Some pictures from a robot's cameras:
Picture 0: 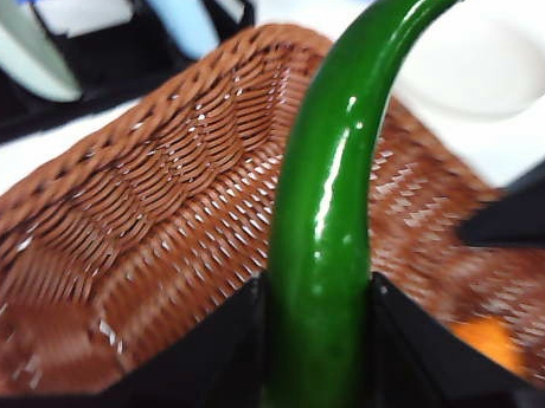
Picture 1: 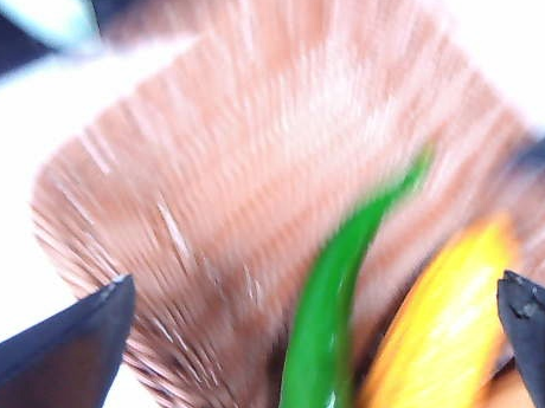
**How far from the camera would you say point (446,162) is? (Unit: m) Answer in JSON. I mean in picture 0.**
{"value_m": 0.313}

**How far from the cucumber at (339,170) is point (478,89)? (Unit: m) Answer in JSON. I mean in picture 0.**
{"value_m": 0.541}

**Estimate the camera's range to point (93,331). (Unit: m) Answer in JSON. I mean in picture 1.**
{"value_m": 0.108}

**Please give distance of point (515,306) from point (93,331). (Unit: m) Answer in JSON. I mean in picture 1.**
{"value_m": 0.090}

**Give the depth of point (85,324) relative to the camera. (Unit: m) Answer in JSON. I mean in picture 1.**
{"value_m": 0.106}

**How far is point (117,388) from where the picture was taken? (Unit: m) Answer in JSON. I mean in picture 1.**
{"value_m": 0.088}

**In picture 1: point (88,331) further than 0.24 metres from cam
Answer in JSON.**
{"value": false}

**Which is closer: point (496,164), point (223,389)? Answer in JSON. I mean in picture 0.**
{"value": "point (223,389)"}

